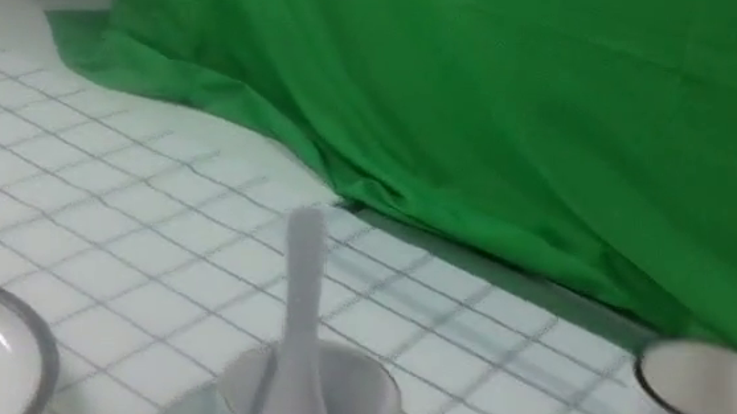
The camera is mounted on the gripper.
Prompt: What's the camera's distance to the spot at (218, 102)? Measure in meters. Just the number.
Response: 0.931

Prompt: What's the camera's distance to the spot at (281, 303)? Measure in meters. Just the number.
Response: 0.707

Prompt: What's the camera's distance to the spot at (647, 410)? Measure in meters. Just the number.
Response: 0.540

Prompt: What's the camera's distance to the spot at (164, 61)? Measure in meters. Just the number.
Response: 0.950

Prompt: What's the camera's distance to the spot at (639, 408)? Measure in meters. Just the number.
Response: 0.548

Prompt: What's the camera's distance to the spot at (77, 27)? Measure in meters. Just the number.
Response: 1.042

